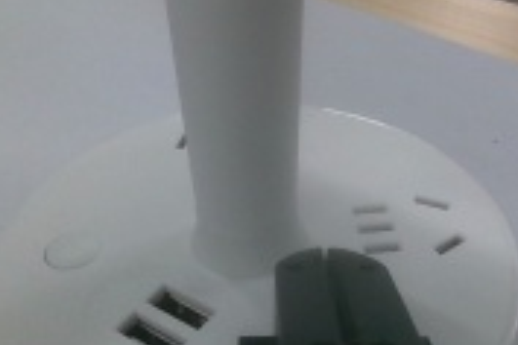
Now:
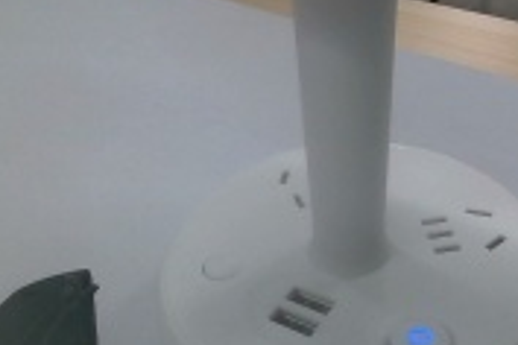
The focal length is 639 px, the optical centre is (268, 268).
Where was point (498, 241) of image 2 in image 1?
[454, 242]
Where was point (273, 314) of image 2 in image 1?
[126, 322]
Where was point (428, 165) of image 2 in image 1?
[373, 137]
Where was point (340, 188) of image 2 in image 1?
[224, 145]
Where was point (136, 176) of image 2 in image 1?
[22, 135]
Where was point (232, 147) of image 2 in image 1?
[147, 109]
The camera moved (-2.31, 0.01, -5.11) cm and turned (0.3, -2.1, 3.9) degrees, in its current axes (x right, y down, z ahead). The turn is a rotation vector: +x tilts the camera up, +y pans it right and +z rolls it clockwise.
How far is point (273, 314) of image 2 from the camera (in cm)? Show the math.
Same point in image 1: (126, 322)
Lens distortion: small
Without the rotation = (126, 322) rotated by (-0.3, 2.1, -3.9) degrees = (154, 334)
Disparity in x = 154 − 273 = -119 px
Pixels from centre = 154 − 268 = -114 px
Depth = (focal length × move right − pixels from centre × move ahead) / disparity = (639 × (-2.31) − (-114) × (-5.11)) / (-119) = (-1476.09 − 582.54) / (-119) = -2058.63 / (-119) = 17.3 cm
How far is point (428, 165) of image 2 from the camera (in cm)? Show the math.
Same point in image 1: (373, 137)
Lens distortion: small
Without the rotation = (373, 137) rotated by (-0.3, 2.1, -3.9) degrees = (388, 132)
Disparity in x = 388 − 428 = -40 px
Pixels from centre = 388 − 268 = 120 px
Depth = (focal length × move right − pixels from centre × move ahead) / disparity = (639 × (-2.31) − 120 × (-5.11)) / (-40) = (-1476.09 − (-613.2)) / (-40) = -862.89 / (-40) = 21.6 cm
